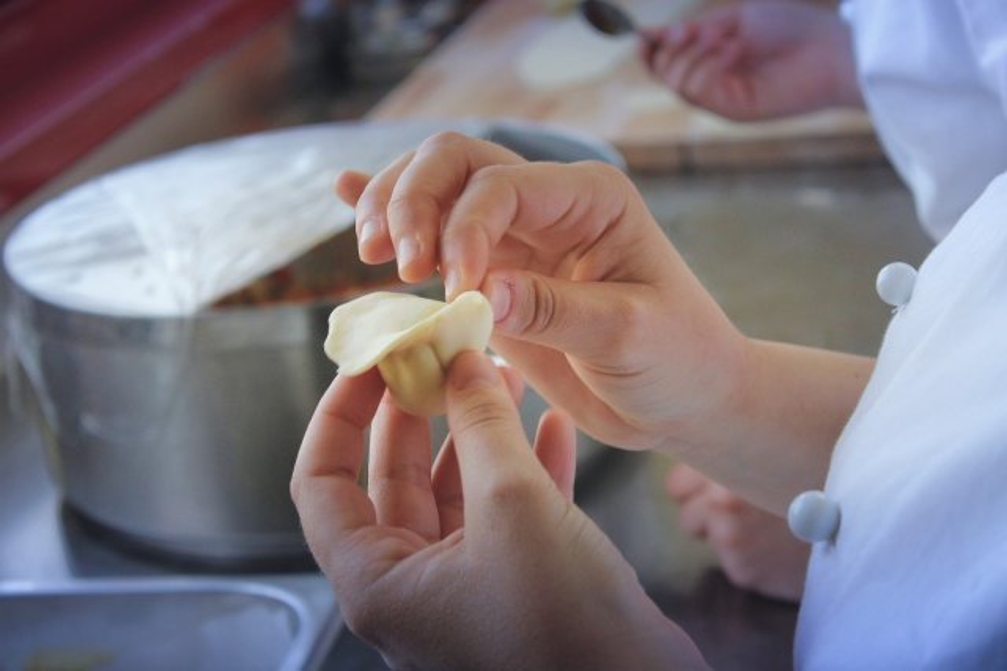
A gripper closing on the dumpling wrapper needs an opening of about 2.2 inches.
